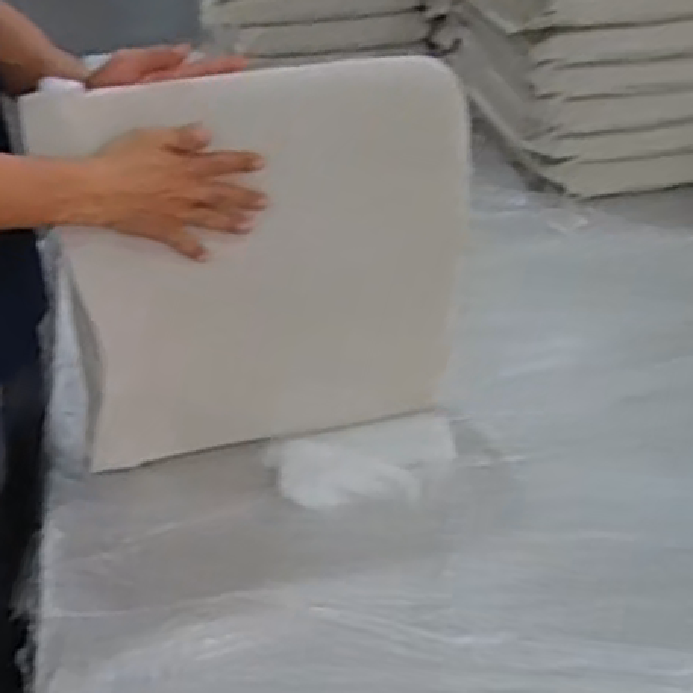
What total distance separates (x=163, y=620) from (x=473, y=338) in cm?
62.8

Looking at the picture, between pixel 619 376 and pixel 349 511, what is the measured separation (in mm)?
458

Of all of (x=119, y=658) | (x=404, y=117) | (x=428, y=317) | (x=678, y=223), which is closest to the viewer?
(x=119, y=658)

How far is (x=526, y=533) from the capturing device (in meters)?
1.059

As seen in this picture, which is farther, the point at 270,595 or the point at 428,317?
the point at 428,317

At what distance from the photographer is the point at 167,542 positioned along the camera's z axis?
104.4 cm

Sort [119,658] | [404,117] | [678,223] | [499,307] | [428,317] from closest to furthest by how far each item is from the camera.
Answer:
[119,658] → [404,117] → [428,317] → [499,307] → [678,223]

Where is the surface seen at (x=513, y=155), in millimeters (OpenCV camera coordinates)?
(304, -349, 1837)

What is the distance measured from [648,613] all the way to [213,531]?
1.472 ft

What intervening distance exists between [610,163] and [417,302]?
0.746 m

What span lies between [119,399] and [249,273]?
196 millimetres

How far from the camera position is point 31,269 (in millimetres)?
1066

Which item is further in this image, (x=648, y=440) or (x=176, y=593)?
(x=648, y=440)

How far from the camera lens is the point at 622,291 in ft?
4.787

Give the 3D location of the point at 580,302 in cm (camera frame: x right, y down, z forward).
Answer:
(33.9, -6.4, 146.4)

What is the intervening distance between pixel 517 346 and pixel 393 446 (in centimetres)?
30.4

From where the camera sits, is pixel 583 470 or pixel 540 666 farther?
pixel 583 470

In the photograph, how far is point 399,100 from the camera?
1.026m

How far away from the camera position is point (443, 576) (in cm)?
99.7

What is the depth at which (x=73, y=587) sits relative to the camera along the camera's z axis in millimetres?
991

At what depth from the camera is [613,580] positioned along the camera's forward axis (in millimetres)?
1016

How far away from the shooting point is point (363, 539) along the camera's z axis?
1047 millimetres

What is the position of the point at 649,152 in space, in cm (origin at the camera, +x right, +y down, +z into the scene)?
(51.6, -33.1, 172.7)
